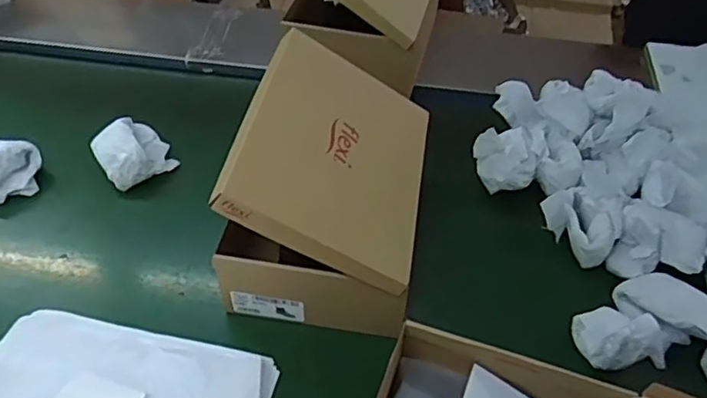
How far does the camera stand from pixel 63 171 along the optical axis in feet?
3.393

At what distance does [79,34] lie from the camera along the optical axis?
63.32 inches

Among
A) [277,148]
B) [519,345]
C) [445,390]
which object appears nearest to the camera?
[445,390]

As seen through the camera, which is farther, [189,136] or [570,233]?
[189,136]

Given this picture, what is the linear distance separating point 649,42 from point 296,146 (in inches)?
38.10

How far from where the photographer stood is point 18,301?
2.828 feet

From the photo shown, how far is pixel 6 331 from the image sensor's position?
32.22 inches

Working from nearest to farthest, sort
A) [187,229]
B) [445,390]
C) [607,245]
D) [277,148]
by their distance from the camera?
[445,390] → [277,148] → [607,245] → [187,229]

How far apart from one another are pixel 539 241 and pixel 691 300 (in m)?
0.227

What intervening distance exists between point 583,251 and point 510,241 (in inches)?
5.78

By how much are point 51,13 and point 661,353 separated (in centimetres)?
161.5

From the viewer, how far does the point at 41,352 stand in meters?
0.785

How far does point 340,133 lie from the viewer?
0.827 m

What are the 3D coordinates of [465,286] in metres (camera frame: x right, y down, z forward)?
(0.216, 0.168, 1.152)

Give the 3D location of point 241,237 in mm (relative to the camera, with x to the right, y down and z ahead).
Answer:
(-145, 49, 776)

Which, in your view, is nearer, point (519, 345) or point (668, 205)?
point (668, 205)

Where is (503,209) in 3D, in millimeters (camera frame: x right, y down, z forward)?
(253, 18, 1010)

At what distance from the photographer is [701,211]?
88.9 cm

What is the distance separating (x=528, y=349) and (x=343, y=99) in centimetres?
58.1

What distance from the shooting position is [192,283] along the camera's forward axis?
2.914 ft

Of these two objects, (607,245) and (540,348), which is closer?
(607,245)

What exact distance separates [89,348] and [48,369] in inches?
2.07

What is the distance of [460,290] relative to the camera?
116.2 centimetres
